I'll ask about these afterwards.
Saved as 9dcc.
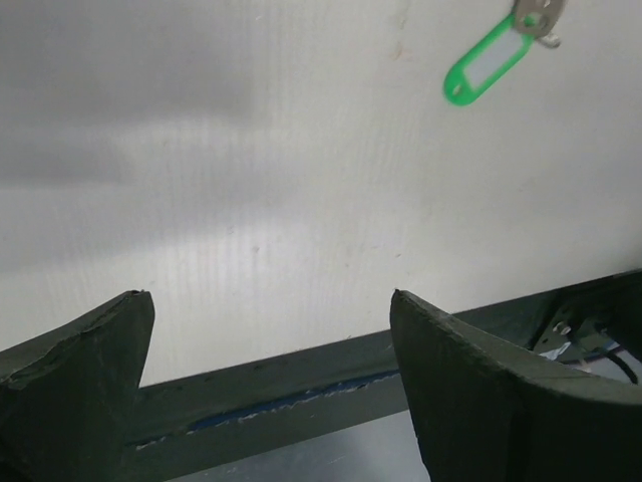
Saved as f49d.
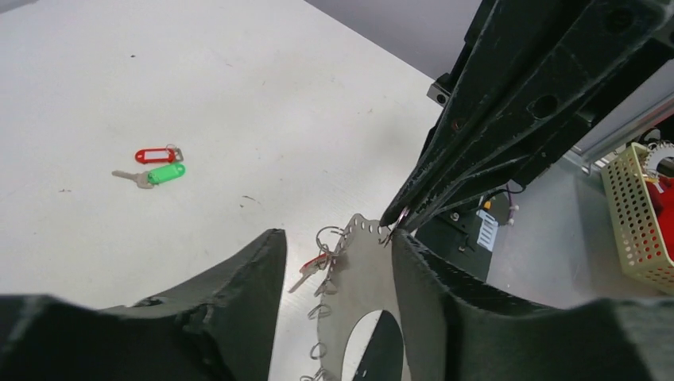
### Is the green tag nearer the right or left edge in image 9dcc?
right

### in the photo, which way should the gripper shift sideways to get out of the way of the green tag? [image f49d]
right

